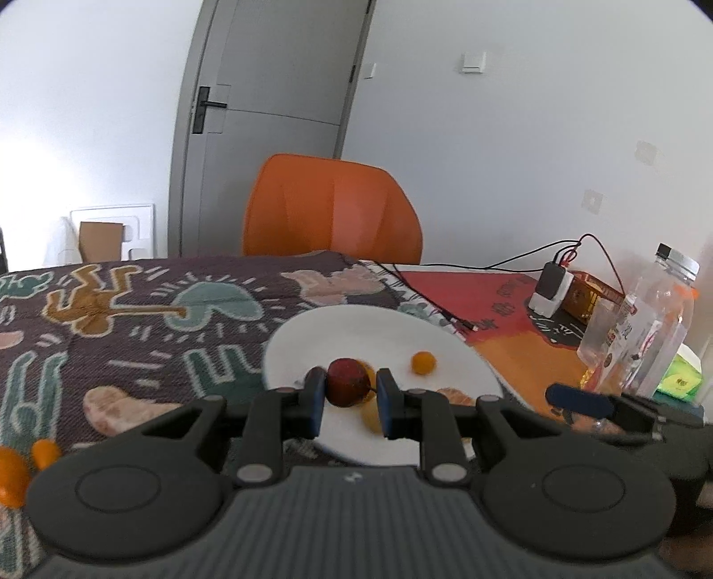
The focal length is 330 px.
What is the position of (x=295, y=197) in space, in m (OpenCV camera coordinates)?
(-0.135, -0.233, 0.739)

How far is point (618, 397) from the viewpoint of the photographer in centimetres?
16.8

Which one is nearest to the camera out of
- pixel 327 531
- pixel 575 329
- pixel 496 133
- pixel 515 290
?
pixel 327 531

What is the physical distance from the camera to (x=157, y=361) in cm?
25.5

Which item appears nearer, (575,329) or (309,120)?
(575,329)

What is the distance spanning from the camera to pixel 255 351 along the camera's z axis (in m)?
0.30

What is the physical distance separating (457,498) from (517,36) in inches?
47.12

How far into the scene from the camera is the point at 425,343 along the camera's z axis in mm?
336

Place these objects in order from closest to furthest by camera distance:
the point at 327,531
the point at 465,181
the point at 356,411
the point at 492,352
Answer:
the point at 327,531 → the point at 356,411 → the point at 492,352 → the point at 465,181

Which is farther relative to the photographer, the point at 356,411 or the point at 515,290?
the point at 515,290

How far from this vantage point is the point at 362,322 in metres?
0.34

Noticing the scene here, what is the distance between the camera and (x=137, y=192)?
1275mm

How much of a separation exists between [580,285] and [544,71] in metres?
0.64

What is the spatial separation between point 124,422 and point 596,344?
597 mm

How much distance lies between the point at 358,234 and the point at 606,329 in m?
0.62

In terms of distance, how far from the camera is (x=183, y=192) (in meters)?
1.40

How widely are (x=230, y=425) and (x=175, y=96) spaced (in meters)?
1.63

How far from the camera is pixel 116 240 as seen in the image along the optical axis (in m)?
1.26

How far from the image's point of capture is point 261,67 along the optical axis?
4.155 ft

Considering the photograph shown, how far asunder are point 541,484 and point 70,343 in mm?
362

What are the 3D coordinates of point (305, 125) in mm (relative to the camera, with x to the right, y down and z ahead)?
(-247, -885, 1528)

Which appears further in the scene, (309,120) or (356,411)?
(309,120)

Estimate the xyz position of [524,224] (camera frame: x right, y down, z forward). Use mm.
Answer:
(489, -210, 842)
